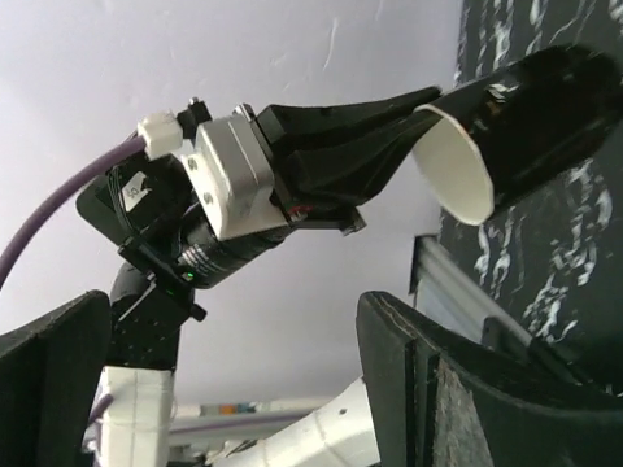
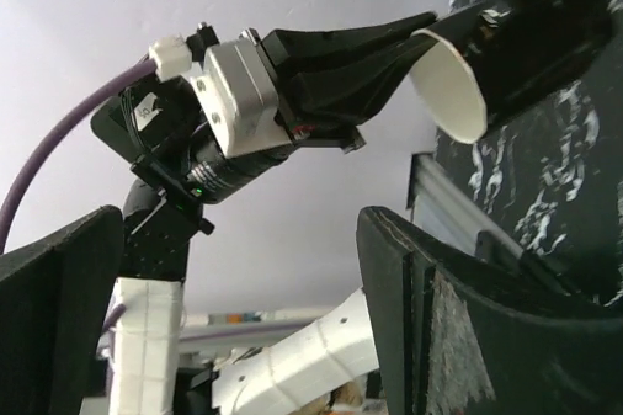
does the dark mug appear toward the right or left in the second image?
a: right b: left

a

